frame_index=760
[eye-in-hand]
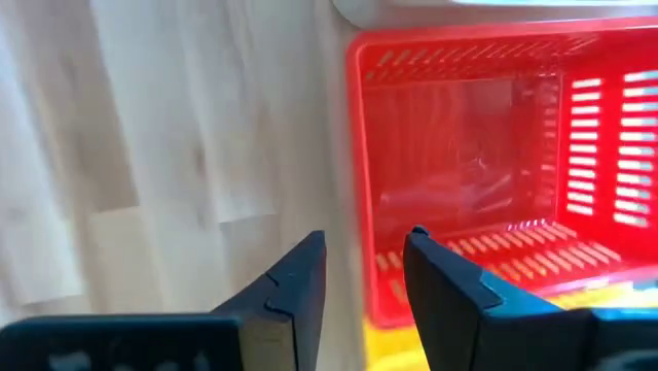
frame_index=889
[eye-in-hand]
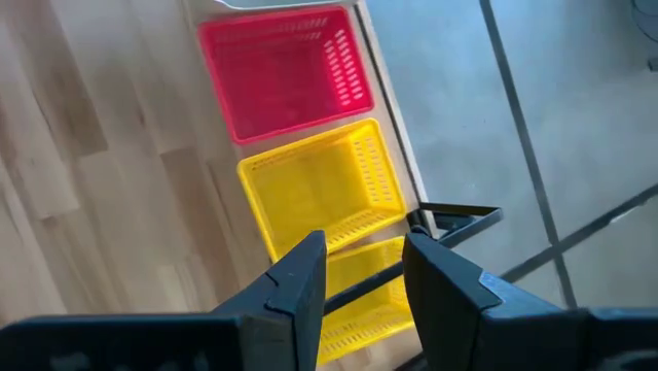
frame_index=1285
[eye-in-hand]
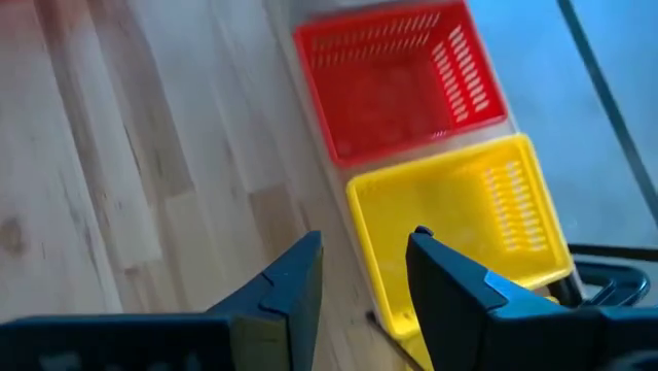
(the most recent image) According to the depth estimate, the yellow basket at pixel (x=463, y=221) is 12.4 inches from the camera.
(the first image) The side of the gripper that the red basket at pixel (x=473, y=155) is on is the right.
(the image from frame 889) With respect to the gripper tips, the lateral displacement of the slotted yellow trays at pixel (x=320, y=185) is 1.2 inches left.
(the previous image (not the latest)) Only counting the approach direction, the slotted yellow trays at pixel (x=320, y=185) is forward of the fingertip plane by 10.8 inches.
